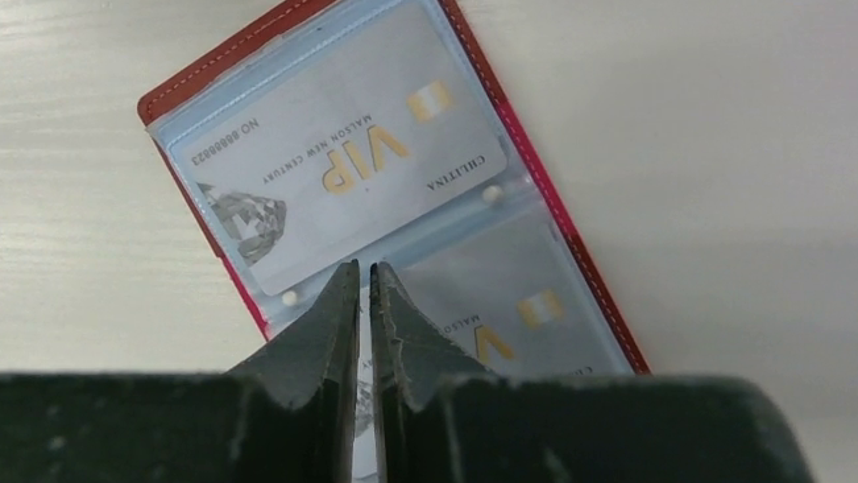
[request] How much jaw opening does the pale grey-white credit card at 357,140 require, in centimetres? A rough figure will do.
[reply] 6 centimetres
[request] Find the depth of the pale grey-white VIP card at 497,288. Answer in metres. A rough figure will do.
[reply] 0.17 metres
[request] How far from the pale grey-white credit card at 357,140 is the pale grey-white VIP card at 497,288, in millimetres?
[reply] 60 millimetres
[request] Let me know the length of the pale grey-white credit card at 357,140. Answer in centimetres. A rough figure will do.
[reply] 9 centimetres
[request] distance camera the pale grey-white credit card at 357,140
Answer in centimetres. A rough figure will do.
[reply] 17 centimetres
